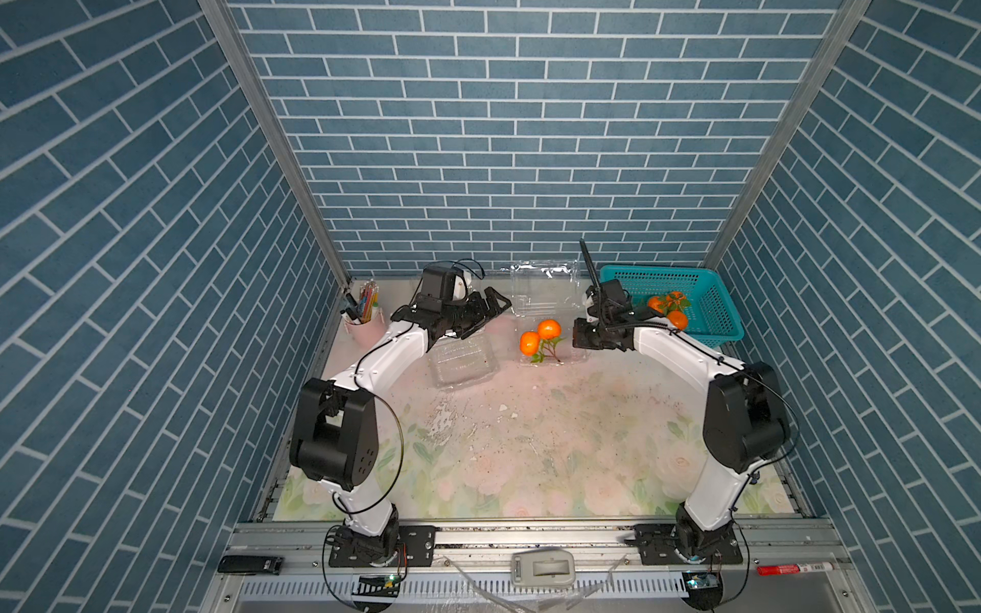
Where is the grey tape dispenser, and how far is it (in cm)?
(534, 568), 70.5 cm
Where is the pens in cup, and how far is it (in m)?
(359, 311), 1.001 m
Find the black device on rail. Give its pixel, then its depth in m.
(269, 564), 0.704 m
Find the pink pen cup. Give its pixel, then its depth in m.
(361, 333), 1.009 m
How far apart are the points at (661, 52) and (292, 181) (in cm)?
92.1
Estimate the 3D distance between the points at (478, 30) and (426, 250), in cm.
60.2
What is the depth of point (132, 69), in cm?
55.7
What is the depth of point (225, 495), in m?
0.74
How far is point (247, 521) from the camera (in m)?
0.81
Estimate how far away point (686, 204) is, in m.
1.06
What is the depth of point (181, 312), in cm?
64.6
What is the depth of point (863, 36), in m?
0.71
